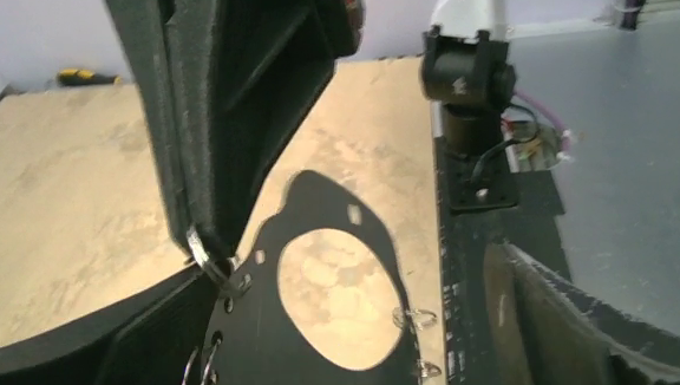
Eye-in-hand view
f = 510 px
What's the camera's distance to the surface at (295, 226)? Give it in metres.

I'd estimate 0.550 m.

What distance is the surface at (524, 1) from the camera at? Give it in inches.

Its depth is about 28.7 in.

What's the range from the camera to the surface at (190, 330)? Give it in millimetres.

Approximately 131 mm.

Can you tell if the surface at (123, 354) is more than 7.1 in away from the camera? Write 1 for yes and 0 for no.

0

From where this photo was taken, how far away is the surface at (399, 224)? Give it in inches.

Somewhere near 20.6 in.

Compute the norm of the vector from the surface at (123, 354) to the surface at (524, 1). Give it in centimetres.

It comes to 77.3 cm.

